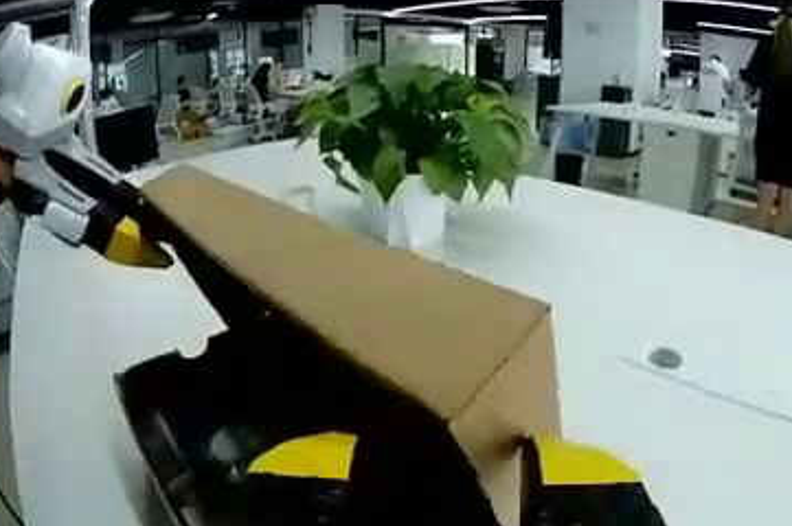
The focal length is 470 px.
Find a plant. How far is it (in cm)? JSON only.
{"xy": [402, 119], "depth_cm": 65.2}
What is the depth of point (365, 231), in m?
0.835
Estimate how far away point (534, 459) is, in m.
0.095
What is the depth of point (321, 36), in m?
5.598
